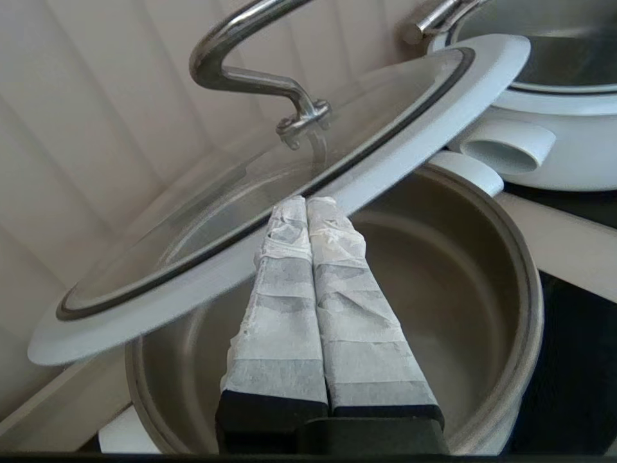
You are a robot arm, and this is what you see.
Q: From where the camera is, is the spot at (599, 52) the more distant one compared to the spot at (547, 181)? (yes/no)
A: yes
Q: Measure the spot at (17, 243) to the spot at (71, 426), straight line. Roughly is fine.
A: 8in
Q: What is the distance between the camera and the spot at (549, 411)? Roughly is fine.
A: 13in
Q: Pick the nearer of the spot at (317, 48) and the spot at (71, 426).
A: the spot at (71, 426)
